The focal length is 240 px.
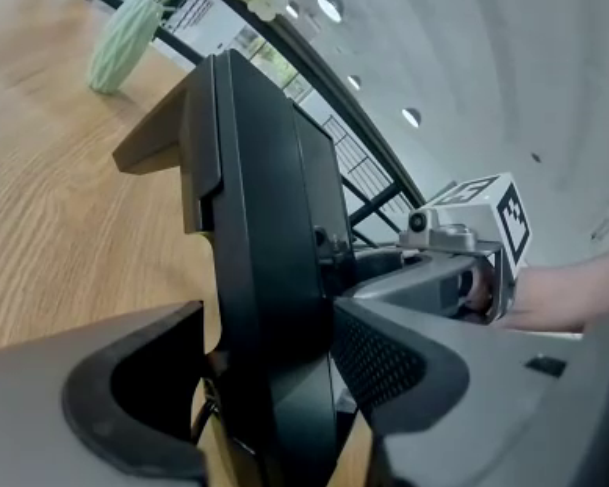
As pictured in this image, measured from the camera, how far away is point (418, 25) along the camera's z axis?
283.8cm

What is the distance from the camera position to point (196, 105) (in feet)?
0.282

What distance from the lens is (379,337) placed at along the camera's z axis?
8.8 centimetres

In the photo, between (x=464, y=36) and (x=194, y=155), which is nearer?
(x=194, y=155)

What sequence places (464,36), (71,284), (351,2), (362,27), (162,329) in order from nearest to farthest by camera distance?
(162,329), (71,284), (464,36), (351,2), (362,27)

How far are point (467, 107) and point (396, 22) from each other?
7.498 ft

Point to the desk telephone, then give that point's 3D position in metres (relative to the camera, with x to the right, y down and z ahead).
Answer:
(262, 257), at (-0.017, 0.006, 0.097)

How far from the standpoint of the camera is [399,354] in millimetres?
78

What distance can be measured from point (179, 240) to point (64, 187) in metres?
0.104

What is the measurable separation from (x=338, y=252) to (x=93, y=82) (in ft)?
1.032

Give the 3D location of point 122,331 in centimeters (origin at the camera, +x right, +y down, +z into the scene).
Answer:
(-6.5, 3.6, 7.3)

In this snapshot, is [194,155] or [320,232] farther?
[320,232]

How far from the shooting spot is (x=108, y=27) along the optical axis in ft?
0.418

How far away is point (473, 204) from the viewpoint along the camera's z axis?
0.564 feet

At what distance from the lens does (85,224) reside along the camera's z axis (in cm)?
12.5

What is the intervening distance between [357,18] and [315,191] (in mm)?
5638

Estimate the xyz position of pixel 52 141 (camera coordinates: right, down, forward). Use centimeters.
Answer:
(-20.4, -7.1, 11.5)

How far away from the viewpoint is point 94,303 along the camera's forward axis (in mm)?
113
